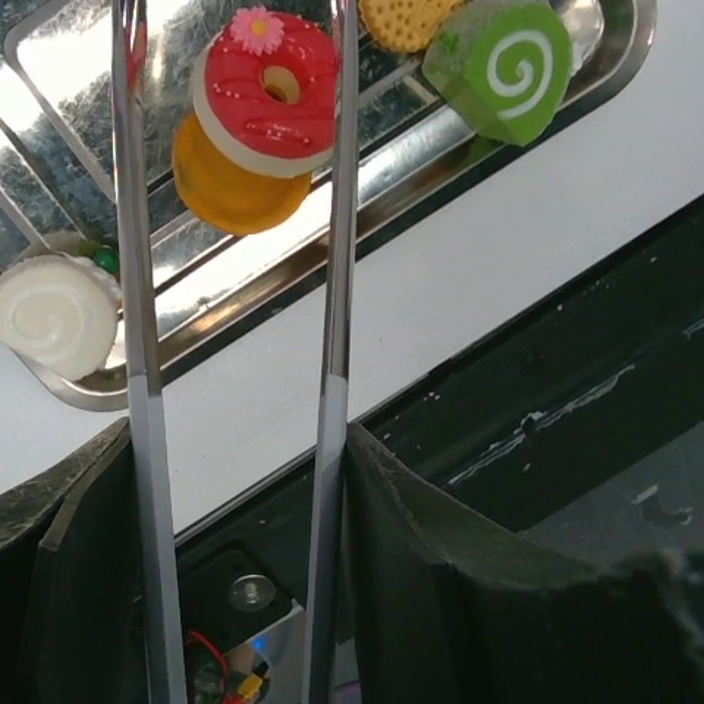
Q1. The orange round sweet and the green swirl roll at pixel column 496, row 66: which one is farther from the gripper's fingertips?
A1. the green swirl roll

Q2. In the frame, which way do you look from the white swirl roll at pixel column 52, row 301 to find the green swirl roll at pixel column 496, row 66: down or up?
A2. up

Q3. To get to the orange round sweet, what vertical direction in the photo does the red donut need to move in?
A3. down

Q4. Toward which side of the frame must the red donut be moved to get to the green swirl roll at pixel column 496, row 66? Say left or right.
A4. right

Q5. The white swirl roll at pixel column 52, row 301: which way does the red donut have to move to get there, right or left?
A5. left

